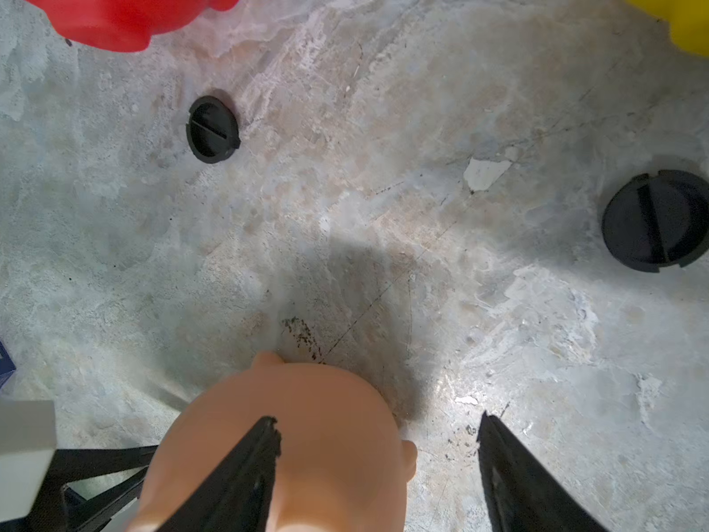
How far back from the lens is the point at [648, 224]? about 11.7 centimeters
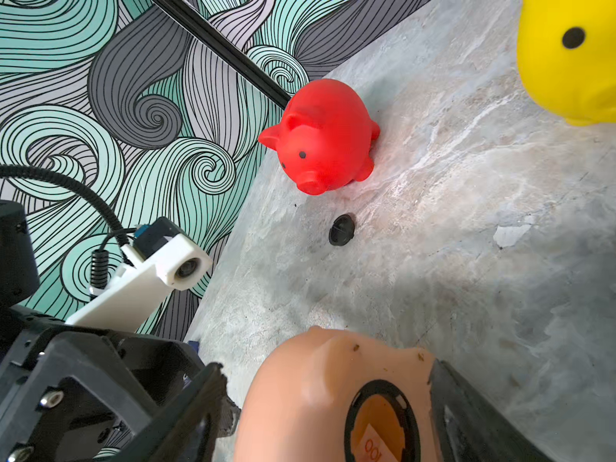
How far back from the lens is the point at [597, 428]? about 10.8 centimeters
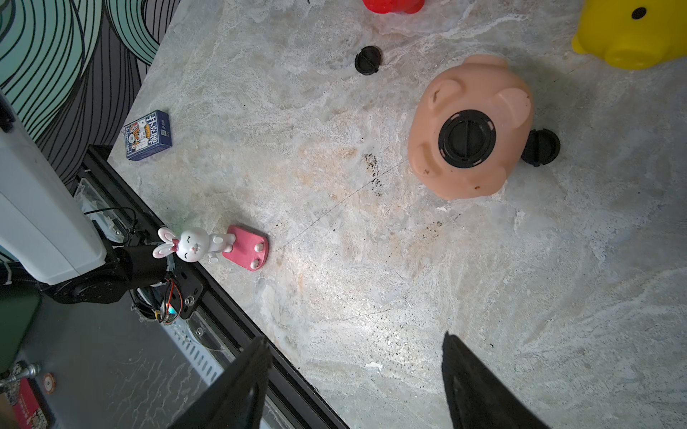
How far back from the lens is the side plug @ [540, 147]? about 25.9 centimeters
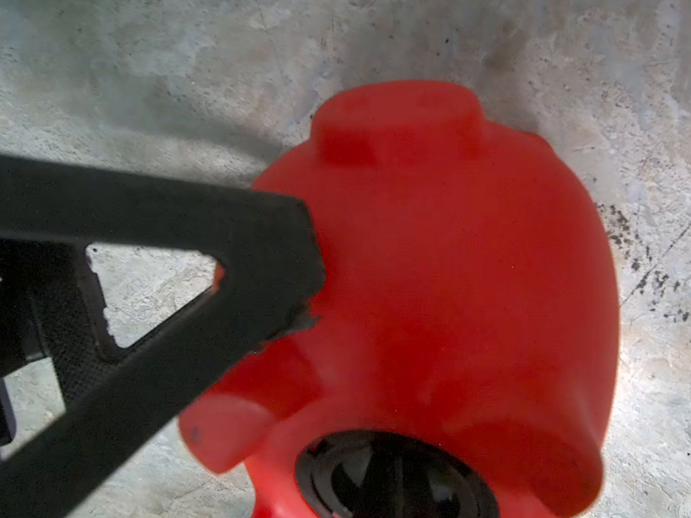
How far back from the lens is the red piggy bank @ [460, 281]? about 7.4 centimeters
